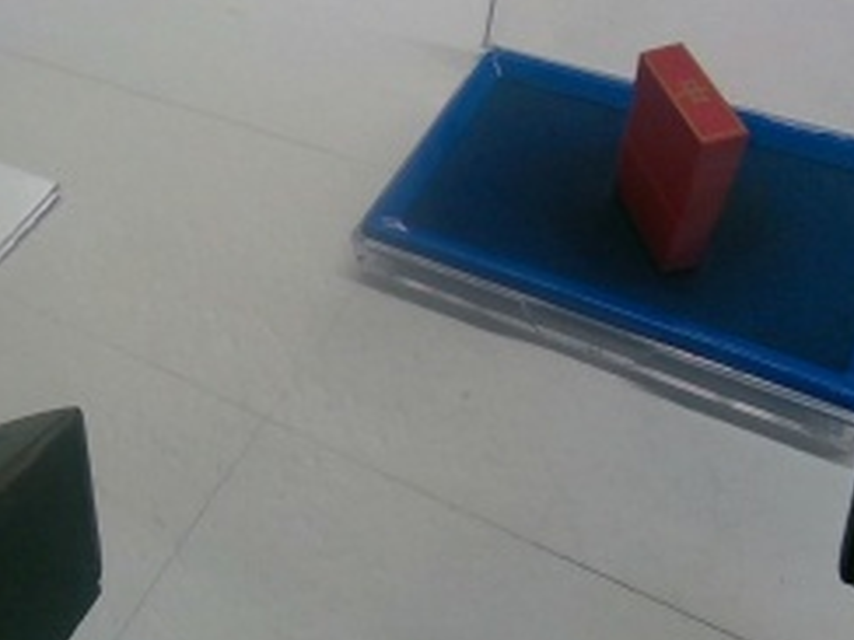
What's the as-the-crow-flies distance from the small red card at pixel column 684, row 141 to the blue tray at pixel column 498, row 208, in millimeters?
Around 57 millimeters.
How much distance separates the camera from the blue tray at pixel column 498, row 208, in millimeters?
Around 209 millimeters.
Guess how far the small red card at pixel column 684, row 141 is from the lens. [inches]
Around 6.4 inches.
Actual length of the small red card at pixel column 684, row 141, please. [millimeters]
Around 46 millimeters.
